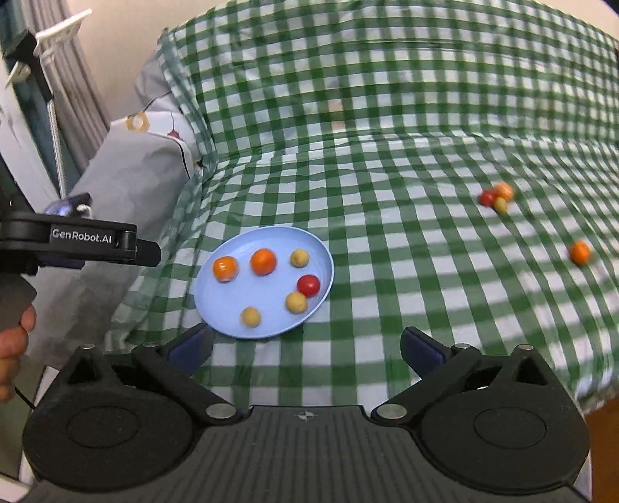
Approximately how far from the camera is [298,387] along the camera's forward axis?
29.9cm

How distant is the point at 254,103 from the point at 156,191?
32.3 centimetres

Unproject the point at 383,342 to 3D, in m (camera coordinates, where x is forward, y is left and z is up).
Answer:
(0.316, -0.088, -0.096)

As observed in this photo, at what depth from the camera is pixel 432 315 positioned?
32.8 cm

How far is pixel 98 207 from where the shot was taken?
1.253ft

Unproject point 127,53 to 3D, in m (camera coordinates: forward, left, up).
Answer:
(0.670, 0.624, 0.714)

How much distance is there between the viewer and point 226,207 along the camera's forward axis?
0.520 m

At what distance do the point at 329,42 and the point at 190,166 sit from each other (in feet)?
1.447

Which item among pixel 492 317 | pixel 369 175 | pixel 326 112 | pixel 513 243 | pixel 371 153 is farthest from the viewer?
pixel 326 112

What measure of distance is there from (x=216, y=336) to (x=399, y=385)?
230 mm

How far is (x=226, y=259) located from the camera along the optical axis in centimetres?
41.1

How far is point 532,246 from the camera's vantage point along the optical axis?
0.360m

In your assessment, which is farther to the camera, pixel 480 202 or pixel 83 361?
pixel 480 202

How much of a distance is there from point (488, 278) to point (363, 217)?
0.223 m

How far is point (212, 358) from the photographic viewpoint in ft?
1.100

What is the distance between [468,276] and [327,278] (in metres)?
0.196

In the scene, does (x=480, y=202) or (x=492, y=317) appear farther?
(x=480, y=202)

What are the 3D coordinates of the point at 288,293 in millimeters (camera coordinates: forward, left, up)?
(386, 25, -46)

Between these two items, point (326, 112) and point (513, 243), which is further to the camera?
point (326, 112)

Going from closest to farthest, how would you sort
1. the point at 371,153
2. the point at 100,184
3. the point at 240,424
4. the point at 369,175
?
the point at 240,424 < the point at 100,184 < the point at 369,175 < the point at 371,153

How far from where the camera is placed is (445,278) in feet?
1.185

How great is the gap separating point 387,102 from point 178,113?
1.690 ft

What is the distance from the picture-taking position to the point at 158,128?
595 millimetres
